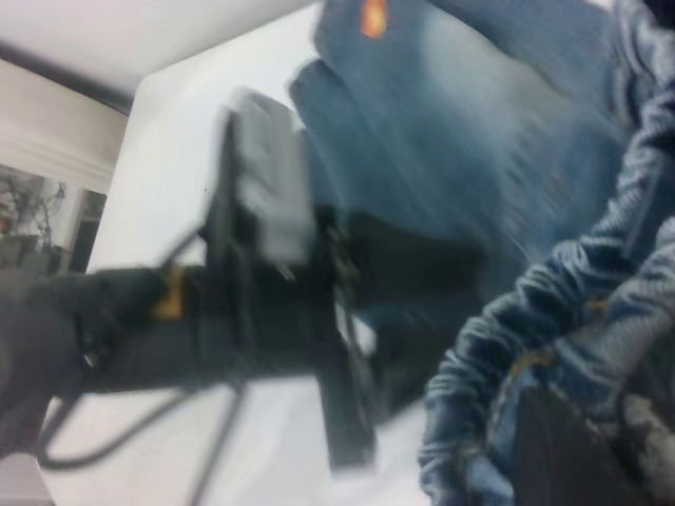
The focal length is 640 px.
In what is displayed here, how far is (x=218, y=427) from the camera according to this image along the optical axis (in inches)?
21.88

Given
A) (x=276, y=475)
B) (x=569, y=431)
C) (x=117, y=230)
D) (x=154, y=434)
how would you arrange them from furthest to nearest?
(x=117, y=230) > (x=154, y=434) > (x=276, y=475) > (x=569, y=431)

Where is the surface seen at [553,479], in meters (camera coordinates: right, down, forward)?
(0.032, 0.032, 0.092)

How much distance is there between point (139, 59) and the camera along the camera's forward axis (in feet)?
3.007

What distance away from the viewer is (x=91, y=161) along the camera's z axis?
3.447ft

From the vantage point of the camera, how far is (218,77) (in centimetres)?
74.2

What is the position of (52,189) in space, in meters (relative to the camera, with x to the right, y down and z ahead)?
(-0.821, -0.204, 1.900)

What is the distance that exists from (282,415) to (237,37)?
1.466 ft

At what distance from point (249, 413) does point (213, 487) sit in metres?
0.076

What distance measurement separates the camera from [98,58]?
3.090 ft

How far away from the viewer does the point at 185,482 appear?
23.07 inches

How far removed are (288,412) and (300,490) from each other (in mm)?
57

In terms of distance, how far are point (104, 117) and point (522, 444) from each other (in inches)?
41.52

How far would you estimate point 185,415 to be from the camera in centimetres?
61.5

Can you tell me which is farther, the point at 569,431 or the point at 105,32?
the point at 105,32

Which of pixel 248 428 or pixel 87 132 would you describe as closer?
pixel 248 428

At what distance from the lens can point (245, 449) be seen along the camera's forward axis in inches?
20.22

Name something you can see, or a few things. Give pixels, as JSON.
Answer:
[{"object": "waistband", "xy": [496, 358]}]
